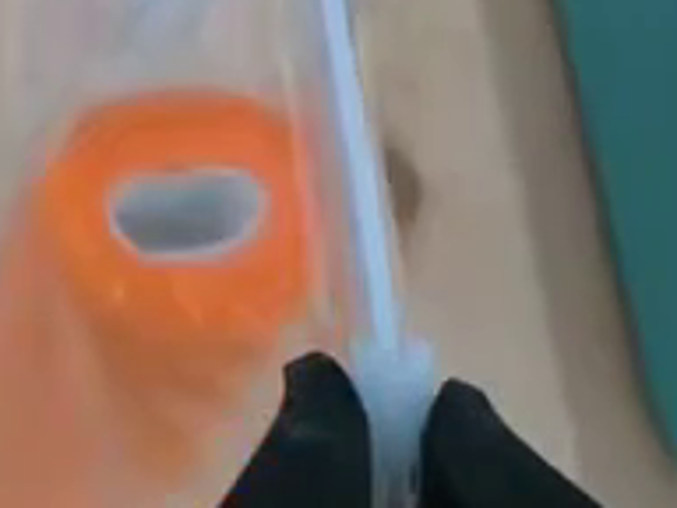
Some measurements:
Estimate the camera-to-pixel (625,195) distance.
approximately 13.3 inches
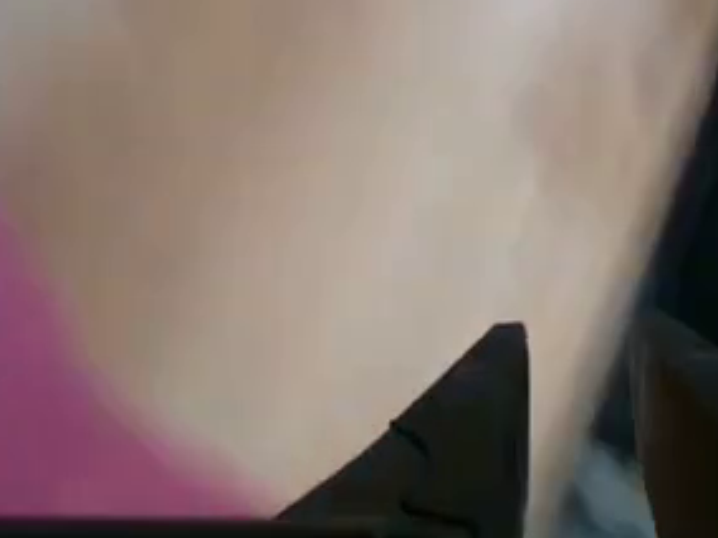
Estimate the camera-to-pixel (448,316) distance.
approximately 8.0 inches
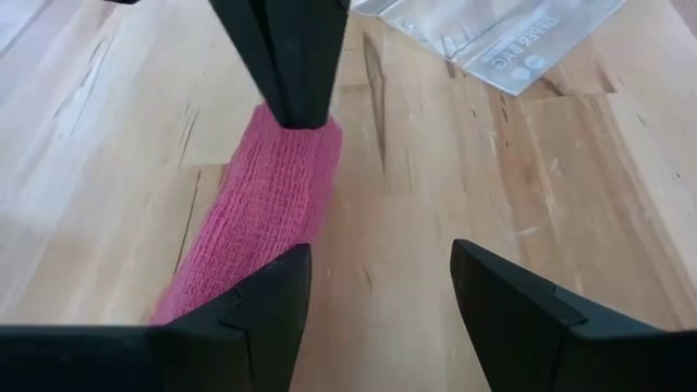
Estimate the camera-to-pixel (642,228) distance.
approximately 5.0 inches
